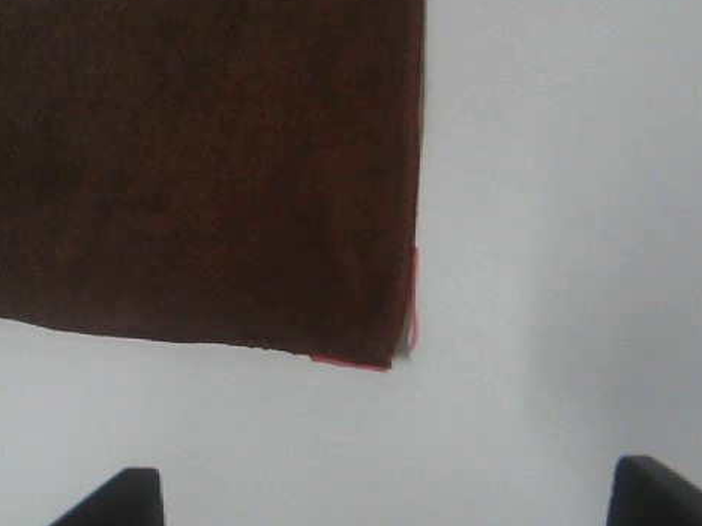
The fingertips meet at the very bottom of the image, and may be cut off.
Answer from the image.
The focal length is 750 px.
Compared with the fingertips, the towel near [156, 155] sits off to the side by 8 cm left.
Moving straight along its axis, the tool tip reaches the level of the towel near [156, 155] after 17 cm.
